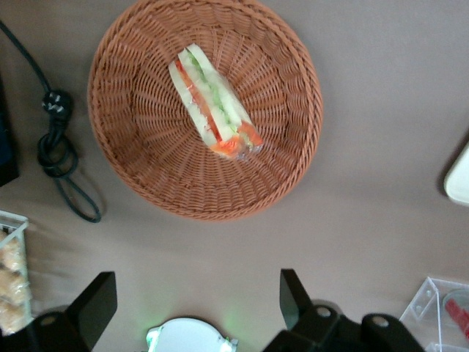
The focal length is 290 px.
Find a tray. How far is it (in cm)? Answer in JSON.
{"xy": [457, 176], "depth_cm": 40.7}
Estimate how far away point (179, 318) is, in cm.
59.7
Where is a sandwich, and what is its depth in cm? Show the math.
Pixel: (213, 102)
Endpoints: (191, 117), (233, 92)
Size in pixels = sqrt((233 - 191)^2 + (117 - 92)^2) = 49 px
True size: about 5.2 cm
Distance = focal length * true size / size in pixels = 290 * 5.2 / 49 = 30.8 cm
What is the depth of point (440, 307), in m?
0.53
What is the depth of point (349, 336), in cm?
10.2
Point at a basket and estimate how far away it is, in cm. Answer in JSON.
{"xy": [147, 147], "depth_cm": 42.7}
